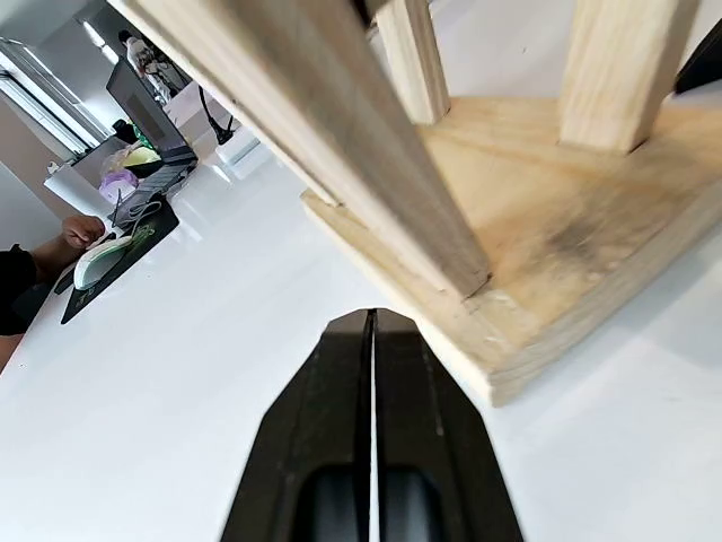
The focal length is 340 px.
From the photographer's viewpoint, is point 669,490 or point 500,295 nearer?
point 669,490

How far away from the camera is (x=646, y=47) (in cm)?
11.0

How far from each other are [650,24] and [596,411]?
0.124 metres

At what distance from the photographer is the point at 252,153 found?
630 millimetres

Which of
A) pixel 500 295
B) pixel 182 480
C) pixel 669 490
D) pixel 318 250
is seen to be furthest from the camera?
pixel 318 250

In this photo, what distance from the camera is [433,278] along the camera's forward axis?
12.8cm

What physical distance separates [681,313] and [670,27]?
0.091 meters

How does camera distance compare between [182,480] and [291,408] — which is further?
[182,480]

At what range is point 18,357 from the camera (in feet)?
1.783

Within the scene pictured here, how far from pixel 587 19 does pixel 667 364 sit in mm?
121

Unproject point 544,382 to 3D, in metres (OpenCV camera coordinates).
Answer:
(0.062, 0.031, 0.122)

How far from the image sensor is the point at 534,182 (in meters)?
0.159

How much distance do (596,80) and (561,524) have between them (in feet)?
0.510

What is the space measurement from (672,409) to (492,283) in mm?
66

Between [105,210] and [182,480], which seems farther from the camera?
[105,210]

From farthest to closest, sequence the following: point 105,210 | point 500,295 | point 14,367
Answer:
point 105,210, point 14,367, point 500,295

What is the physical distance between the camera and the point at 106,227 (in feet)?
2.915

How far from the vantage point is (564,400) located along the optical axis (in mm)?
119

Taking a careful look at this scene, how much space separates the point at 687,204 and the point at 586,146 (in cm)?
5.6

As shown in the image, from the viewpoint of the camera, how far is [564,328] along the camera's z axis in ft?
0.372

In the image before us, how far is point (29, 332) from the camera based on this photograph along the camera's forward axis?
61.8cm

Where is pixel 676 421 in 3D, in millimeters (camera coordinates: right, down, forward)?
(91, 37, 101)

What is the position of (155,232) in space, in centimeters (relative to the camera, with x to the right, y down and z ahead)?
(-38.4, -11.4, 61.6)
